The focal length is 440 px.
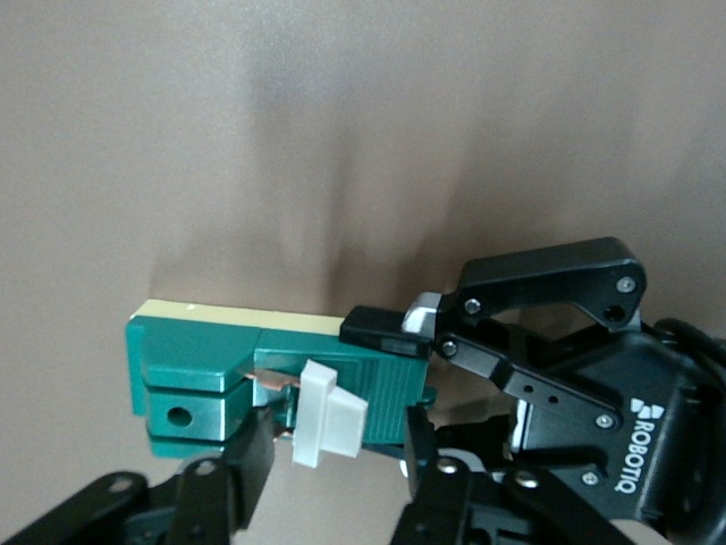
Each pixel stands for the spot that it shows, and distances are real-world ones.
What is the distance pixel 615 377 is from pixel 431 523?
93 mm

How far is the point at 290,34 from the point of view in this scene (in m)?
0.156

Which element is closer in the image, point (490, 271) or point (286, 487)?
point (490, 271)

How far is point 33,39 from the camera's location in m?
0.155

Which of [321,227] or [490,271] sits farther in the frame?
[321,227]

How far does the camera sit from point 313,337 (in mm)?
177

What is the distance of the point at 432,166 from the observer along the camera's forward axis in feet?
0.566

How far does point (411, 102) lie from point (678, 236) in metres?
0.127

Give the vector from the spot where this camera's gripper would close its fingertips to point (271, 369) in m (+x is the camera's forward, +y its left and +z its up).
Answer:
(0.004, 0.025, 0.023)

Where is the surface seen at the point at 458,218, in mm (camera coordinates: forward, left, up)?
(180, -38, 23)

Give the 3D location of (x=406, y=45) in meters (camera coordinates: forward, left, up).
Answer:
(0.158, -0.015, 0.082)

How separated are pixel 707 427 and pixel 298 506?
0.187 m

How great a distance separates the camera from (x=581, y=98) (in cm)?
16.5

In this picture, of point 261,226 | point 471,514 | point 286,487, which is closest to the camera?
point 471,514

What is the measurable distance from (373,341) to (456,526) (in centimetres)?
8.9

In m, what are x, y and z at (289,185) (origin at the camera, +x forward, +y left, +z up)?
(0.174, 0.030, 0.035)

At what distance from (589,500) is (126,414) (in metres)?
0.204

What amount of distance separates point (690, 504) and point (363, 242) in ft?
0.468

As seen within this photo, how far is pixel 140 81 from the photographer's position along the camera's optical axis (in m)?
0.160

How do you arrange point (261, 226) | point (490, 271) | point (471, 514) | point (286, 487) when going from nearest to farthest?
point (471, 514)
point (490, 271)
point (261, 226)
point (286, 487)

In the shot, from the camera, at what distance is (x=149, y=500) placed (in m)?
0.110

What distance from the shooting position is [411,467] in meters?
0.135

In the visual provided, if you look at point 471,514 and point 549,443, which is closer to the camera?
point 471,514

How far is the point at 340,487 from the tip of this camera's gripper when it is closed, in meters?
0.082

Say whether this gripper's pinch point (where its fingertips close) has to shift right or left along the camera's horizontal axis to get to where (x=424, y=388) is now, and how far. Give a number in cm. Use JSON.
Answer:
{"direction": "right", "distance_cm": 3.6}

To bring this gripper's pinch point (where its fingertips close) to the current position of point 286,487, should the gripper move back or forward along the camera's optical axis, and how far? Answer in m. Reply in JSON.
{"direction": "forward", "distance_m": 0.063}

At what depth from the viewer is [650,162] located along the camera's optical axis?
17.3cm
